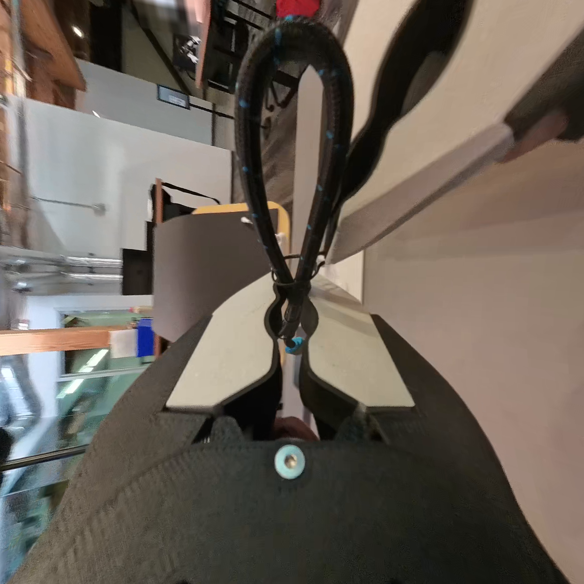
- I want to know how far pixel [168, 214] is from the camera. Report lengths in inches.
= 63.5
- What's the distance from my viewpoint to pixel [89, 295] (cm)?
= 338.6
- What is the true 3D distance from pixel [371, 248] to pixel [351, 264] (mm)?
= 58
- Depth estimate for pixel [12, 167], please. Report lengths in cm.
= 308.4
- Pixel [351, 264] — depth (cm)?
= 52.2
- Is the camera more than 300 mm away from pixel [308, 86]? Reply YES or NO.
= YES.
